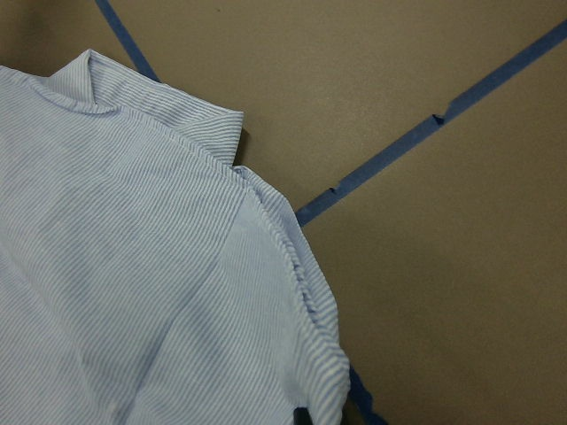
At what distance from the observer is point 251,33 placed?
30.1 cm

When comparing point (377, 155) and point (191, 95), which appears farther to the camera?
point (191, 95)

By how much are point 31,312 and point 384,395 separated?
210 mm

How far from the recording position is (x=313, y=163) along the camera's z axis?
0.245 meters

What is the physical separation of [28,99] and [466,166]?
1.002 feet

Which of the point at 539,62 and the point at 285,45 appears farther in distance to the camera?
the point at 285,45

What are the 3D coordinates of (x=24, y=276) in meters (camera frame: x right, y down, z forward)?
(-0.163, 0.041, 0.256)

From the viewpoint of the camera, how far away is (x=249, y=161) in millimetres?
260

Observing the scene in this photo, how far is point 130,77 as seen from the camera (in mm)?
315

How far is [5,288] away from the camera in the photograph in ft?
0.854

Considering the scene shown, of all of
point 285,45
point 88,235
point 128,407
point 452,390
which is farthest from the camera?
point 285,45

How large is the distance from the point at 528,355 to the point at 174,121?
0.810 feet

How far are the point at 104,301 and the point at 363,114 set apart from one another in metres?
0.186

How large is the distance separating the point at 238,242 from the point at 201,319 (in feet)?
0.149

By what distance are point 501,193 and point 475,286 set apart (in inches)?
2.02

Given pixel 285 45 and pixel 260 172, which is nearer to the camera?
pixel 260 172

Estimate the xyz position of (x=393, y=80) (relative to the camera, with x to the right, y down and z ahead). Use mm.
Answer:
(67, -80, 251)

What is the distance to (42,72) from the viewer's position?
0.347 metres

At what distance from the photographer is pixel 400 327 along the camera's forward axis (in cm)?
20.3

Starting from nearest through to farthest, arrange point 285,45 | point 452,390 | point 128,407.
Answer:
point 452,390 → point 128,407 → point 285,45

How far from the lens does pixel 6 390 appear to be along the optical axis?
0.236 metres

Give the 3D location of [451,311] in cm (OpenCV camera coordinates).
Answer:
(8.1, 4.9, 20.0)

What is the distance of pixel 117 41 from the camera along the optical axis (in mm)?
337
